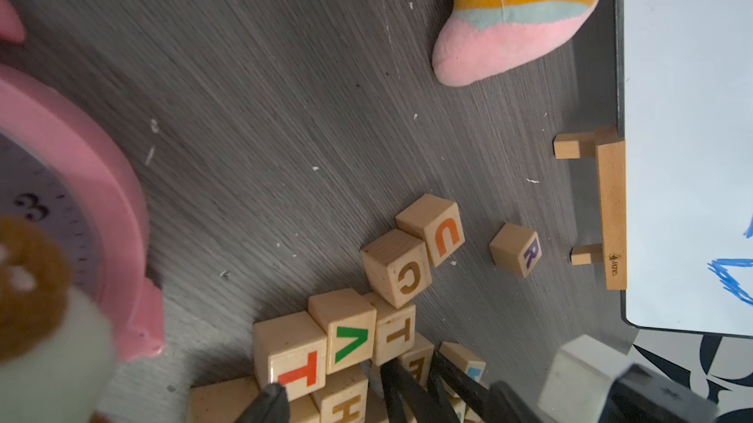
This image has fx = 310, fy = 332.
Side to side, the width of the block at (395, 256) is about 4.0 centimetres.
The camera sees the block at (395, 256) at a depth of 17.4 centimetres.
